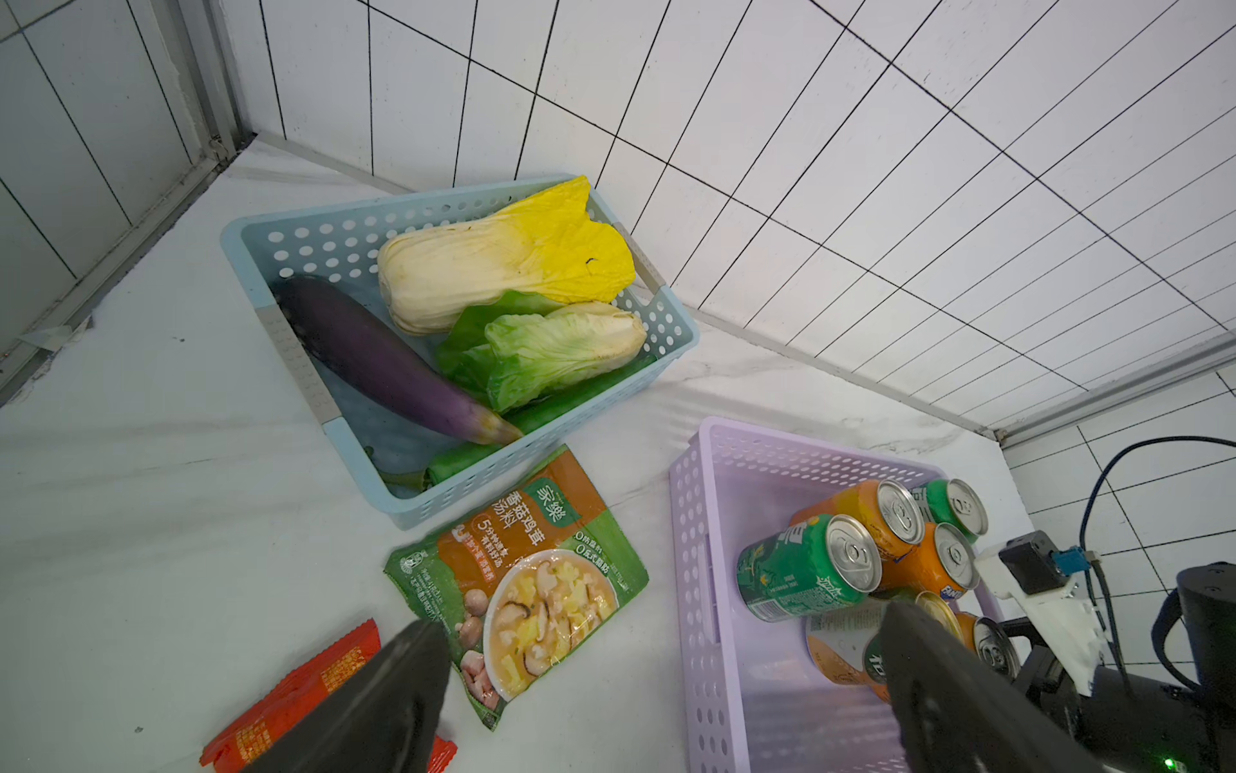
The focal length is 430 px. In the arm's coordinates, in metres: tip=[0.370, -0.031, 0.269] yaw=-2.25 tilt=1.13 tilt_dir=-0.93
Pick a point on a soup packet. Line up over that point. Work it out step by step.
Soup packet: pixel (534, 567)
Where the gripper would land: (460, 679)
Gap right in the image ≈ 0.036 m
Gap up in the image ≈ 0.065 m
Image right, in the arm's axes = (cos(yaw), sin(yaw)) = (cos(-2.25), sin(-2.25)) = (-0.628, -0.778)
Image up, in the arm's axes = (-sin(yaw), cos(yaw)) = (0.778, -0.628)
Move = gap right · image right + gap up · image up = 0.036 · (-0.628, -0.778) + 0.065 · (0.778, -0.628) = (0.028, -0.069) m
Target = tip + move = (0.370, -0.031) + (0.028, -0.069) = (0.398, -0.100) m
Length of the move = √(0.028² + (-0.069)²) = 0.074 m
Lined up before the move (within 0.02 m)? 0.074 ≥ 0.02, so no
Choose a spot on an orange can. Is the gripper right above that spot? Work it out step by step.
Orange can: pixel (877, 503)
Where the gripper would land: (460, 679)
Gap right in the image ≈ 0.297 m
Gap up in the image ≈ 0.121 m
Image right, in the arm's axes = (cos(yaw), sin(yaw)) = (cos(-2.25), sin(-2.25)) = (-0.628, -0.778)
Image up, in the arm's axes = (-sin(yaw), cos(yaw)) = (0.778, -0.628)
Move = gap right · image right + gap up · image up = 0.297 · (-0.628, -0.778) + 0.121 · (0.778, -0.628) = (-0.092, -0.307) m
Target = tip + move = (0.370, -0.031) + (-0.092, -0.307) = (0.278, -0.338) m
Length of the move = √((-0.092)² + (-0.307)²) = 0.320 m
Lined up (within 0.02 m)? 0.320 ≥ 0.02, so no
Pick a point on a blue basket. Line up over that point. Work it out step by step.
Blue basket: pixel (324, 243)
Where the gripper would land: (460, 679)
Gap right in the image ≈ -0.159 m
Gap up in the image ≈ 0.244 m
Image right, in the arm's axes = (cos(yaw), sin(yaw)) = (cos(-2.25), sin(-2.25)) = (-0.628, -0.778)
Image up, in the arm's axes = (-sin(yaw), cos(yaw)) = (0.778, -0.628)
Move = gap right · image right + gap up · image up = -0.159 · (-0.628, -0.778) + 0.244 · (0.778, -0.628) = (0.290, -0.030) m
Target = tip + move = (0.370, -0.031) + (0.290, -0.030) = (0.660, -0.061) m
Length of the move = √(0.290² + (-0.030)²) = 0.292 m
Lined up before the move (within 0.02 m)? 0.292 ≥ 0.02, so no
